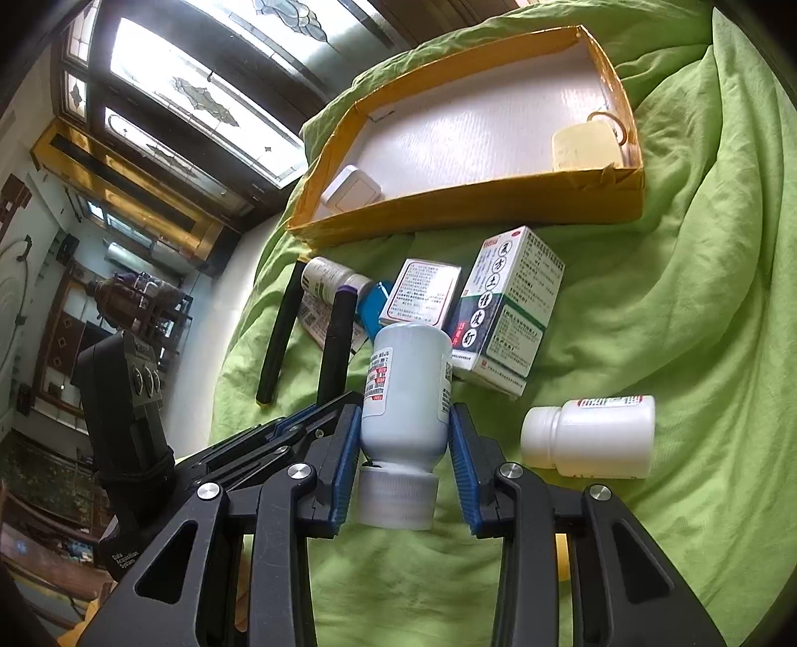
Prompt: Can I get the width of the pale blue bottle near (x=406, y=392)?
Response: approx. 3.0 cm

